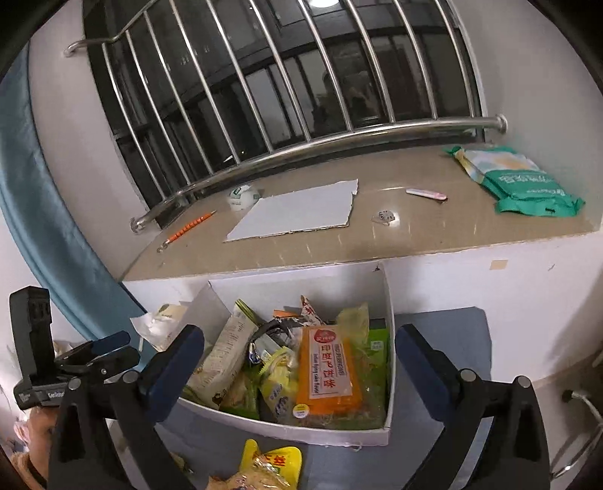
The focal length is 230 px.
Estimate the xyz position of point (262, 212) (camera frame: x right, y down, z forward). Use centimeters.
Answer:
(-8.0, -11.1, 52.9)

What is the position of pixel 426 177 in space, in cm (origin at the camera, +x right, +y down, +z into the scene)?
(27.8, -17.7, 42.0)

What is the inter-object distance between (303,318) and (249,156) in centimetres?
63.3

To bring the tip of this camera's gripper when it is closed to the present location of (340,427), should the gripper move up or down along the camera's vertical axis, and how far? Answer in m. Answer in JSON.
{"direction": "down", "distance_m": 0.099}

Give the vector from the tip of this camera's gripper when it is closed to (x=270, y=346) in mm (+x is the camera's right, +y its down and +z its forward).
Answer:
(-36, 79, 164)

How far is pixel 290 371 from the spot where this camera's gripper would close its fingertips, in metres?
0.143

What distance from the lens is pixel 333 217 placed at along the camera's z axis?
15.36 inches

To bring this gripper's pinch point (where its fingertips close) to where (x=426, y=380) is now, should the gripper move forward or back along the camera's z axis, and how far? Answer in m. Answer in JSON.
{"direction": "back", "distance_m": 0.061}

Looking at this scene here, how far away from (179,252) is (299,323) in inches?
15.74

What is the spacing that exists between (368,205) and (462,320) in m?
0.255

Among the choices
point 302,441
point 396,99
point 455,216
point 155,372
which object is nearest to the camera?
point 155,372

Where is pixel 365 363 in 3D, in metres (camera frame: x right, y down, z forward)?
(0.071, 0.107, 0.215)

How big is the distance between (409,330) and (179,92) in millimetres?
933

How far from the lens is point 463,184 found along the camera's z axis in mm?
353

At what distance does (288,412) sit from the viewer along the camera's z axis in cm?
21.4

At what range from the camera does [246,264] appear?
372mm

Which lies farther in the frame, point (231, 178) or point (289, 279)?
point (231, 178)

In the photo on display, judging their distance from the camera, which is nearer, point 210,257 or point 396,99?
point 210,257

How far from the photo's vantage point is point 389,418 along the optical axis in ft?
0.430

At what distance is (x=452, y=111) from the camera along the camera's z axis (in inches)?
18.99

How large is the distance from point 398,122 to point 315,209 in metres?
0.373

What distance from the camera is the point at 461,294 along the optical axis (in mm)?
278

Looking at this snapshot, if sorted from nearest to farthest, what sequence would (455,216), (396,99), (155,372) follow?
(155,372) → (455,216) → (396,99)

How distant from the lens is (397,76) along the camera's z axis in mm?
451

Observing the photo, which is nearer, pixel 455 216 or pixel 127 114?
pixel 455 216

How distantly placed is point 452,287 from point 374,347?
154 millimetres

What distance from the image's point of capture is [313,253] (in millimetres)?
336
